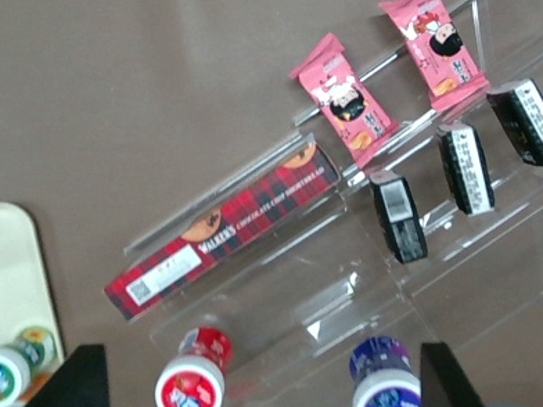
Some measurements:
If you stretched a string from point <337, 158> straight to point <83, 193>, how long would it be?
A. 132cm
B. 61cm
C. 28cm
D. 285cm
C
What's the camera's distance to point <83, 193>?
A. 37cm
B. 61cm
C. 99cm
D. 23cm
B
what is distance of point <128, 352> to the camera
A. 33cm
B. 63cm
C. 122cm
B
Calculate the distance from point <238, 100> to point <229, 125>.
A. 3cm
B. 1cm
A
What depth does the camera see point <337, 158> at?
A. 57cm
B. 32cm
A
